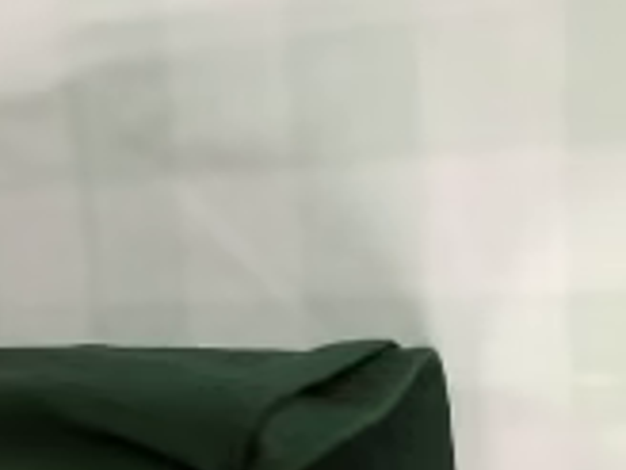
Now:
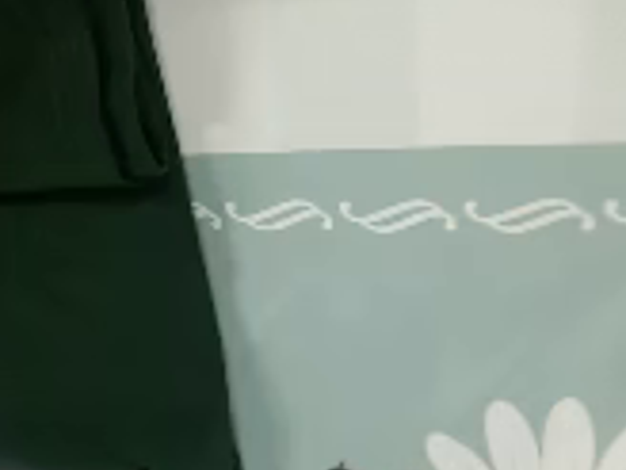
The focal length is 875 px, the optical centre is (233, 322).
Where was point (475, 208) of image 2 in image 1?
out of view
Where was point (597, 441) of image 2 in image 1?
out of view
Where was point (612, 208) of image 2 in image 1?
out of view
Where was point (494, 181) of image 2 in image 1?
out of view
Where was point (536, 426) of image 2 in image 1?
out of view
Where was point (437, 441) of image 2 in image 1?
out of view
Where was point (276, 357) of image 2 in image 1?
out of view
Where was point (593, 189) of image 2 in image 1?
out of view
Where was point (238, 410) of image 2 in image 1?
out of view
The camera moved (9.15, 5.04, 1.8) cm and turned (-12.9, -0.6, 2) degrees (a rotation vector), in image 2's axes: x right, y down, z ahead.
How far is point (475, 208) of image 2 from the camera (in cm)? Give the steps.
In image 1: out of view, so can't triangulate
Estimated depth ≈ 25.8 cm
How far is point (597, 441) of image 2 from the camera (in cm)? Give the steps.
In image 1: out of view, so can't triangulate
Estimated depth ≈ 27.4 cm
